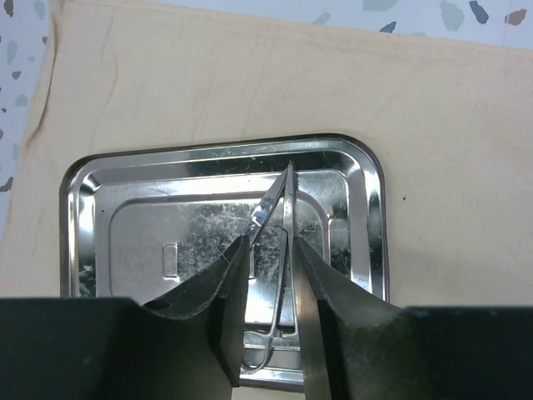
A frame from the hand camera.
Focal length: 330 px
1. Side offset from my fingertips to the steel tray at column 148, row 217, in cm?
left: 9.2
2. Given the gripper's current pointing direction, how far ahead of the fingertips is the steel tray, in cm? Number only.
6.8
